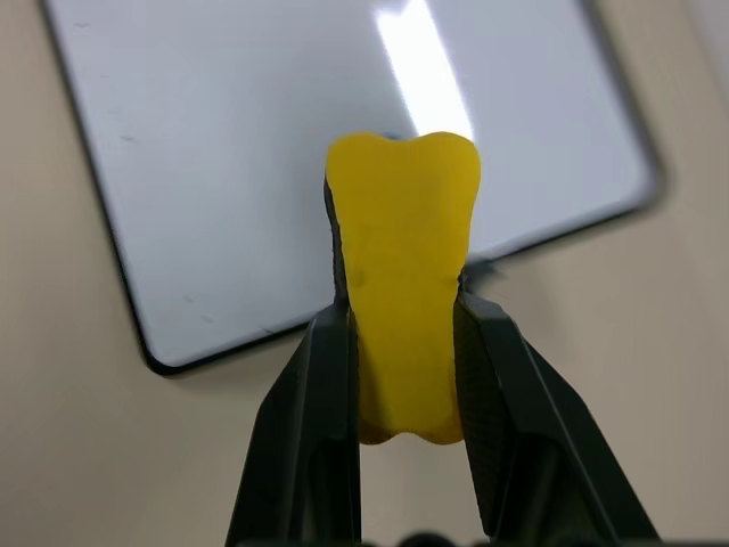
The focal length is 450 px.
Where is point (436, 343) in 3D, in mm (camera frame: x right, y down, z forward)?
(16, 14, 90)

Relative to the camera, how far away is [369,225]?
94mm

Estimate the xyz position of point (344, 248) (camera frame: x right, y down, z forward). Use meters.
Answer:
(-0.003, -0.005, 0.093)

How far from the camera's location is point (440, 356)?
0.294 ft

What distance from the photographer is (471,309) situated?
0.277 ft

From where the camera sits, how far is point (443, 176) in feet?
0.311

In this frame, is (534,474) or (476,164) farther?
(476,164)

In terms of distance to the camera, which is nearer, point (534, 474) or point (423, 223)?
point (534, 474)

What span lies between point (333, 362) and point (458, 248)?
0.124 ft

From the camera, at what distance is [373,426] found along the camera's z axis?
3.51 inches

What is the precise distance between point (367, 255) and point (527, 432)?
4.6 cm

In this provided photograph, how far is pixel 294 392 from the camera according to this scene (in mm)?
70

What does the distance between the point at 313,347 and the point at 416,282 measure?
27 mm

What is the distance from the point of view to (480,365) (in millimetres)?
75

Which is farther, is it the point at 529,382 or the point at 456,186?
the point at 456,186

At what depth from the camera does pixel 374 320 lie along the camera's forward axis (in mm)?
90

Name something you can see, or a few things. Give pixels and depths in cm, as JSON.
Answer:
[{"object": "eraser", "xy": [402, 285], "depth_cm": 9.1}]

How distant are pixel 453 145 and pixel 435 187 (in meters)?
0.011
